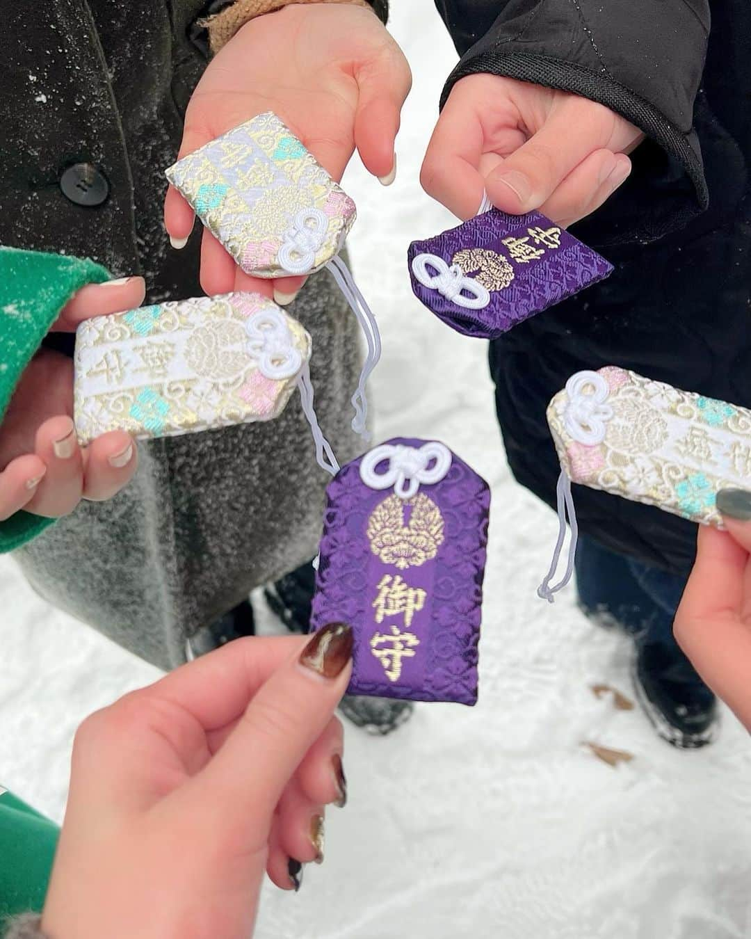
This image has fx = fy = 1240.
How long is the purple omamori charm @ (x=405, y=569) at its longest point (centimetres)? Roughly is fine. That's around 8 cm.
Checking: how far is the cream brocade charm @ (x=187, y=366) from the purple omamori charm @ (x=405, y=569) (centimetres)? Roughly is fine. The distance is about 9 cm.
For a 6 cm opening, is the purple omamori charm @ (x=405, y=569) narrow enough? yes
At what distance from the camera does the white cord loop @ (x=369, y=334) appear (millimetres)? The camera is 388 mm from the white cord loop @ (x=369, y=334).
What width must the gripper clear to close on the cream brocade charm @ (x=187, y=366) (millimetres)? Roughly 38 mm.
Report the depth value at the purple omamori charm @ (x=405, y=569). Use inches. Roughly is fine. The purple omamori charm @ (x=405, y=569) sits about 14 in away.
